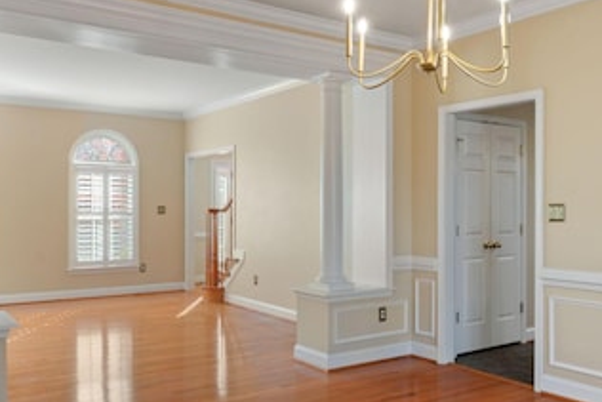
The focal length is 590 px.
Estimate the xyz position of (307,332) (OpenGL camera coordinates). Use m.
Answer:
(0.05, -1.12, -5.01)

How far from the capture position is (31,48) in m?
5.57

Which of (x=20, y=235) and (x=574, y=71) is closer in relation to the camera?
(x=574, y=71)

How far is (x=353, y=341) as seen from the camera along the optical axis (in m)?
4.92

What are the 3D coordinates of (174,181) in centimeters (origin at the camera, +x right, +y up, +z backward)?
(-199, 29, -928)

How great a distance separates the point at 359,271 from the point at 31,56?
12.5ft

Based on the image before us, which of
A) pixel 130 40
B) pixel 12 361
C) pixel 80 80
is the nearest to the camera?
pixel 130 40

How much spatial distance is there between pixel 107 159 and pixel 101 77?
2.25 metres

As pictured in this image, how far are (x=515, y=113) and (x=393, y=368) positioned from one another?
2.61 meters

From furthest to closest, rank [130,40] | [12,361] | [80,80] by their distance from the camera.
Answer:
[80,80]
[12,361]
[130,40]

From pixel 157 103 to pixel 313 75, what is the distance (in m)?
4.10

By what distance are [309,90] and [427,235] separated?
8.18ft

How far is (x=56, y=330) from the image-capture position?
622 cm

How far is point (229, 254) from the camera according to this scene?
8.72 meters

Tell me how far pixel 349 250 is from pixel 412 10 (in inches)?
88.1

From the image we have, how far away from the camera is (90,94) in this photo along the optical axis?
775 cm

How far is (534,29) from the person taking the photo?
435 cm

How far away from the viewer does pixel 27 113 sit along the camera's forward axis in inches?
318

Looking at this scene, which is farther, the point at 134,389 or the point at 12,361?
the point at 12,361

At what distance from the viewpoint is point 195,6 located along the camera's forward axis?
4.09 meters

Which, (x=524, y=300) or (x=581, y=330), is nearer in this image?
(x=581, y=330)

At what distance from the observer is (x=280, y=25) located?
4.52m

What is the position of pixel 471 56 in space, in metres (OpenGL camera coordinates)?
(1.36, 1.15, -4.82)
